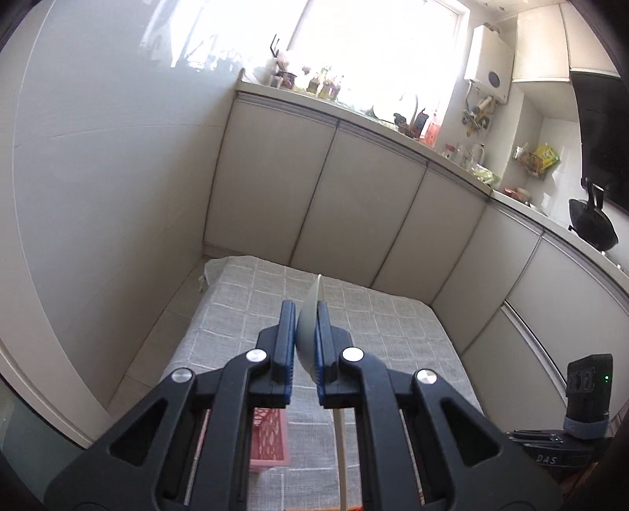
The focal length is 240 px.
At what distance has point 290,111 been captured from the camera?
0.77 m

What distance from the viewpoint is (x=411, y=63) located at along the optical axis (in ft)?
3.49

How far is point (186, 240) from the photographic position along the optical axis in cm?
77.4

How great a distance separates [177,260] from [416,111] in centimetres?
146.5

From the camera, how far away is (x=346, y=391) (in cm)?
6.8

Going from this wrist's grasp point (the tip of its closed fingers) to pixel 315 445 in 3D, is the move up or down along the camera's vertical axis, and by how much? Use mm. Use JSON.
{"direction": "down", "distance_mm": 217}

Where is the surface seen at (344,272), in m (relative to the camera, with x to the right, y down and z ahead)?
(0.185, 0.105, 1.073)

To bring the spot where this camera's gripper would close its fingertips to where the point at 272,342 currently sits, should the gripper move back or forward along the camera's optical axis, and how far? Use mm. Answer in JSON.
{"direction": "back", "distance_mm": 43}

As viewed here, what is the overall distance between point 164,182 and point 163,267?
27.0 cm

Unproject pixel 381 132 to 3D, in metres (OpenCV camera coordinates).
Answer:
(0.292, -0.436, 0.793)

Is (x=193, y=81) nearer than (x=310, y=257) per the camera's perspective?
Yes

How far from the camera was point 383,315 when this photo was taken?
0.55m

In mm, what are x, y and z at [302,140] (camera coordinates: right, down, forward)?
(-2, -395, 818)

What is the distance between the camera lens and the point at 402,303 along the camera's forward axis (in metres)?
0.62

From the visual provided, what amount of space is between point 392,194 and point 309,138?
39.7cm

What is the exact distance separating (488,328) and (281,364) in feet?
3.60

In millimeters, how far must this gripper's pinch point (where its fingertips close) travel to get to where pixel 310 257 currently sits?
906

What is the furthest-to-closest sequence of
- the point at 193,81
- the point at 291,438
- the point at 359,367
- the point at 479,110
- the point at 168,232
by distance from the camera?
the point at 479,110
the point at 168,232
the point at 193,81
the point at 291,438
the point at 359,367

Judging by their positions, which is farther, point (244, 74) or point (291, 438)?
point (244, 74)

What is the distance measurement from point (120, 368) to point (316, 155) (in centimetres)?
92.6

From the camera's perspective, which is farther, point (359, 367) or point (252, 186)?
point (252, 186)

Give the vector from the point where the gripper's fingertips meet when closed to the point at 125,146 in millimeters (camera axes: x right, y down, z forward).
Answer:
(-305, -211, 172)

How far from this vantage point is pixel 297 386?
317mm

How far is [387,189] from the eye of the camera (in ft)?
2.98

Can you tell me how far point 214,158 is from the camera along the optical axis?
0.80 metres

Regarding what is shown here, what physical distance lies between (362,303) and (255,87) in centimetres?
78.5

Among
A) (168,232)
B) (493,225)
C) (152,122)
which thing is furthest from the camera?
(493,225)
